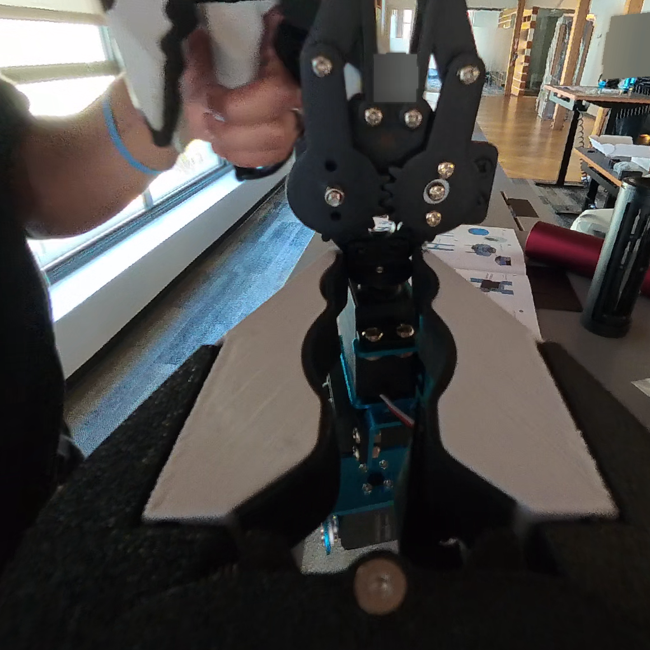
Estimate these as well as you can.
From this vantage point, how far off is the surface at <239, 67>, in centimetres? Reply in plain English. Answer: Its depth is about 24.5 centimeters.
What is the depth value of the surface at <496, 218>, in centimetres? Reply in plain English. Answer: Roughly 175.0 centimeters from the viewpoint.
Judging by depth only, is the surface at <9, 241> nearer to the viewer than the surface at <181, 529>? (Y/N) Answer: N
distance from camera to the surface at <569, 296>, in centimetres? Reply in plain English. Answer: I'd estimate 58.5 centimeters.
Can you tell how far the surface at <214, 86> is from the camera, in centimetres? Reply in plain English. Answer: Approximately 25.3 centimeters.
